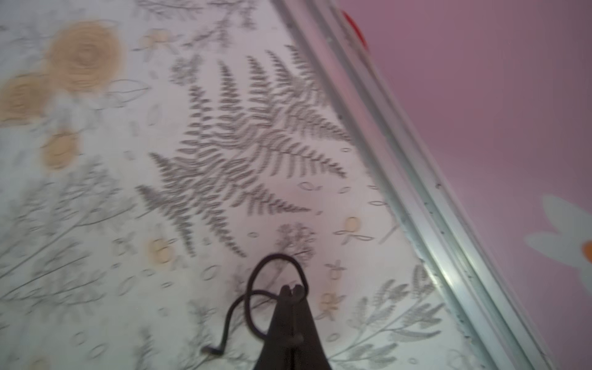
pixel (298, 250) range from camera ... 11.7 cm
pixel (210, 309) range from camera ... 11.2 cm
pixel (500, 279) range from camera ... 14.3 cm
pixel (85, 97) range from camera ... 12.4 cm
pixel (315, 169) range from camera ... 12.3 cm
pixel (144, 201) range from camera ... 11.8 cm
